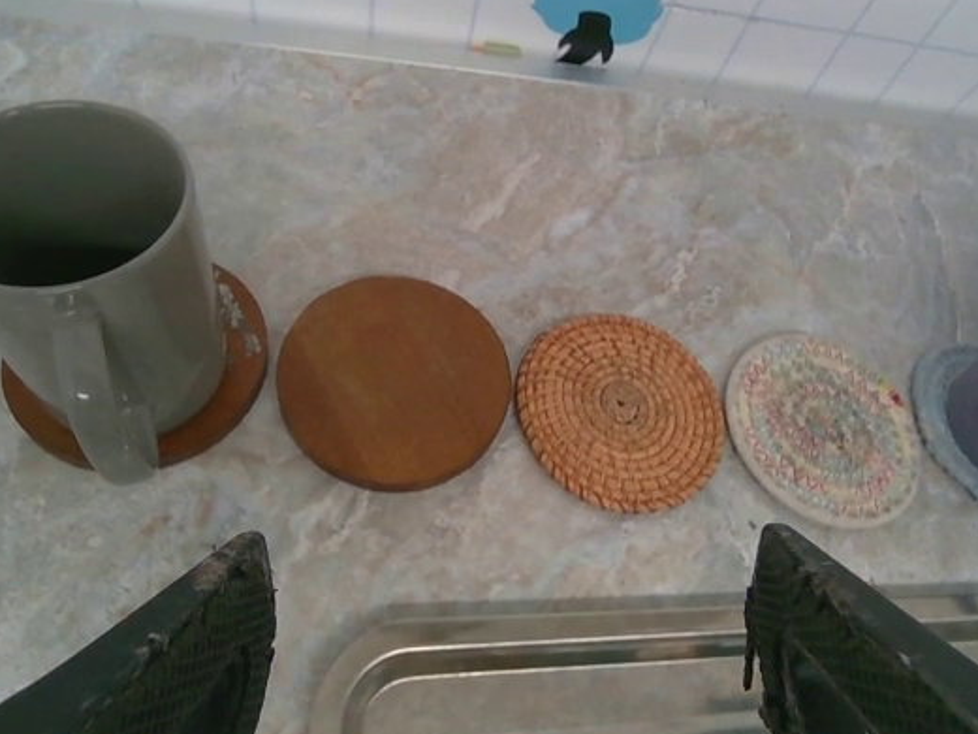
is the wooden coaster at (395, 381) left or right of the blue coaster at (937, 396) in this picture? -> left
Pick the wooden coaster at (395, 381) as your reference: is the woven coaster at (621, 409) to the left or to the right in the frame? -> right
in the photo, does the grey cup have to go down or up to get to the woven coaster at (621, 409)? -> down
